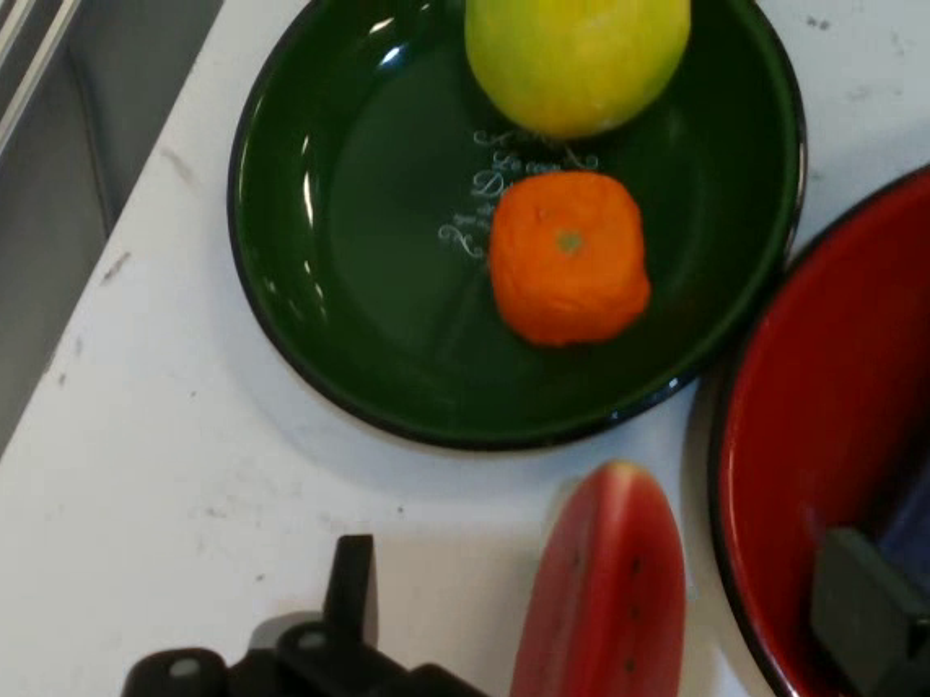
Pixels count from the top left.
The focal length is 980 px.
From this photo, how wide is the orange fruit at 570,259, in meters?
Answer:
I'd say 0.056 meters.
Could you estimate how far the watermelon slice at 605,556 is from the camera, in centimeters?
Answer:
Maybe 28.9 centimeters.
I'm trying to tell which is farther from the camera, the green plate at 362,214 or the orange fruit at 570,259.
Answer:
I'd go with the green plate.
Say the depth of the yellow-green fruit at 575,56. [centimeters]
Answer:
Around 34.6 centimeters.
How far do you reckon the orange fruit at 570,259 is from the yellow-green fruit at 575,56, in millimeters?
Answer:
71 millimeters
